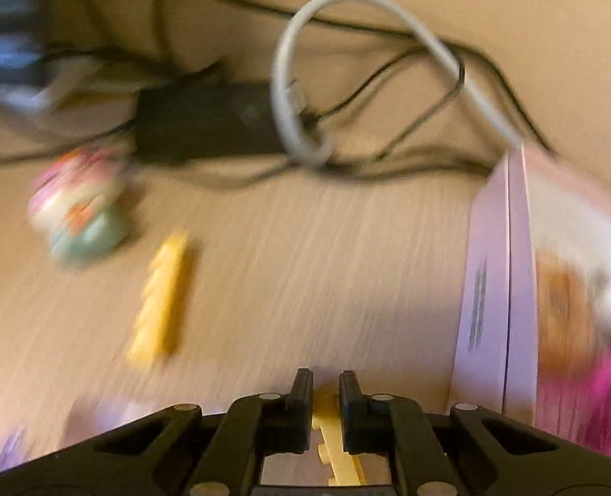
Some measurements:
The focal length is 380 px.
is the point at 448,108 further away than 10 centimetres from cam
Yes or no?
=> yes
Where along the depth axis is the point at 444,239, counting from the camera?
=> about 23.4 centimetres
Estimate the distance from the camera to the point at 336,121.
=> about 27.4 centimetres
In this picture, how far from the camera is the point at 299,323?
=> about 18.5 centimetres
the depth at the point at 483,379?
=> about 14.9 centimetres
